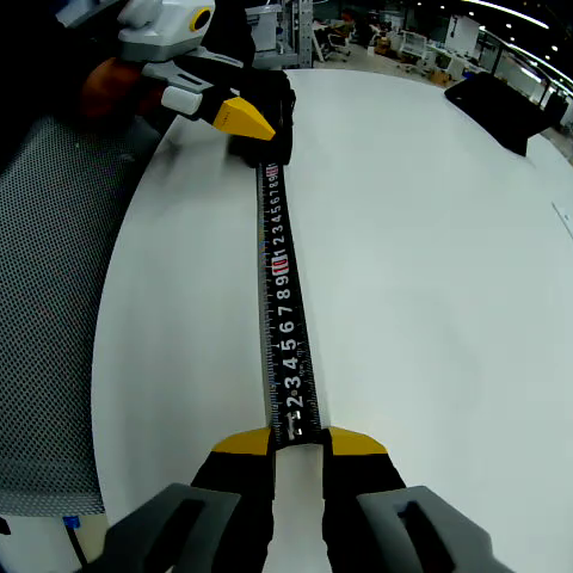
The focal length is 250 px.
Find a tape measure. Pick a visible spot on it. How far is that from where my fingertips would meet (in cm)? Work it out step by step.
Where the fingertips would meet: at (308, 417), depth ≈ 12.5 cm
Tape measure: at (295, 424), depth ≈ 10.7 cm
Forward = object depth − fingertip depth = 10.7 − 12.5 = -1.8 cm
Right of the fingertips ≈ -0.6 cm
Down from the fingertips ≈ -0.5 cm
Total distance = √(forward² + right² + down²) = √((-1.8)² + (-0.6)² + (-0.5)²) = 2.0 cm
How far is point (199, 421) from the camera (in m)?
0.127
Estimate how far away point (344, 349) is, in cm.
14.3
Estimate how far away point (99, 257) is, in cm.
18.3
